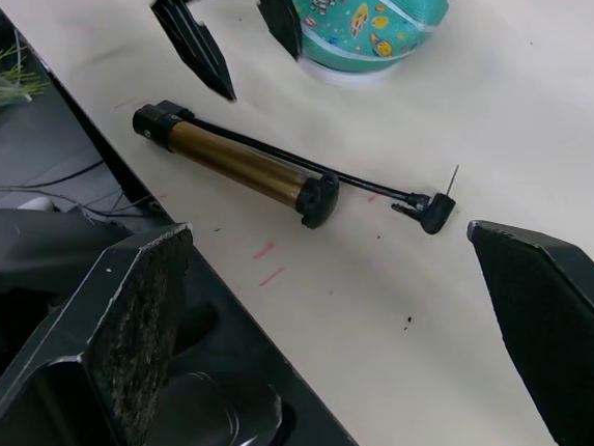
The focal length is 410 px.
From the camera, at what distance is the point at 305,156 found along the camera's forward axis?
0.34 meters

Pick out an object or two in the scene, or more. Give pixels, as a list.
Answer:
- needle (453, 178)

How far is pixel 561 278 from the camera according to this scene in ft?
0.23

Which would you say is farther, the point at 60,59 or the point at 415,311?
the point at 60,59

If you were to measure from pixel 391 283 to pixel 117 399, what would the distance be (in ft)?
0.83

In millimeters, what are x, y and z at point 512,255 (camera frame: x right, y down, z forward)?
(45, 7, 85)

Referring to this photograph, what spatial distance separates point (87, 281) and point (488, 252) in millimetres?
84

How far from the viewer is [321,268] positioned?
0.985ft

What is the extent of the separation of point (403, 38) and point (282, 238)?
0.19m

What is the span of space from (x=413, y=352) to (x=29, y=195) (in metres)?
1.25

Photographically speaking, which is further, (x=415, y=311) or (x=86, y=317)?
(x=415, y=311)

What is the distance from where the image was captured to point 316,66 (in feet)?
1.30

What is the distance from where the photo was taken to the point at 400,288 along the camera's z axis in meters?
0.29

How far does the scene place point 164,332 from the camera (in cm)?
8.3

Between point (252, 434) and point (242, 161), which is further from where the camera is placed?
point (252, 434)

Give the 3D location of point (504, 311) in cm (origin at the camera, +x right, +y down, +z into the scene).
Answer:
(4.5, 1.9, 8.9)

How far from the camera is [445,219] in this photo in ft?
1.00

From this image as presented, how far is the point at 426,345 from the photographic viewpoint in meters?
0.28
